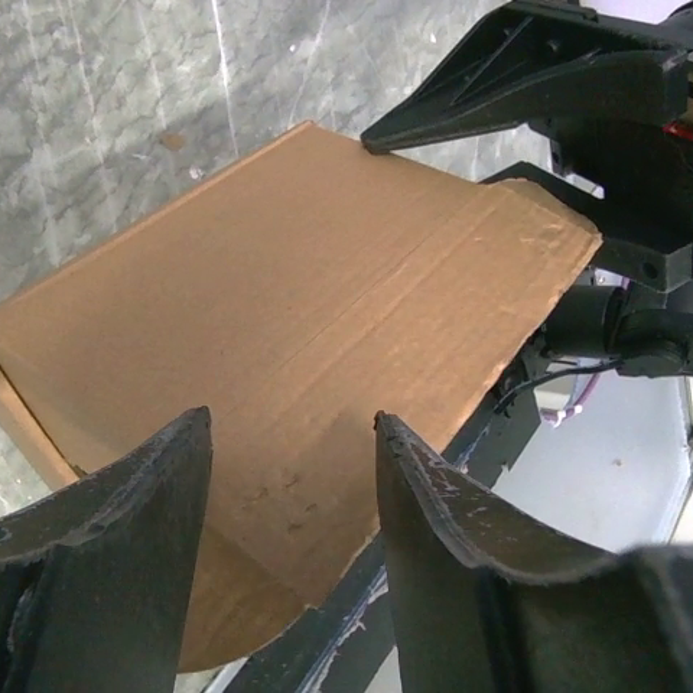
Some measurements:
Q: Would moving the gripper 2.9 centimeters in its pointing direction leave it still before the brown corrugated paper box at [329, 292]?
A: Yes
Q: Is the brown corrugated paper box on the gripper's line, within 5 centimeters?
A: Yes
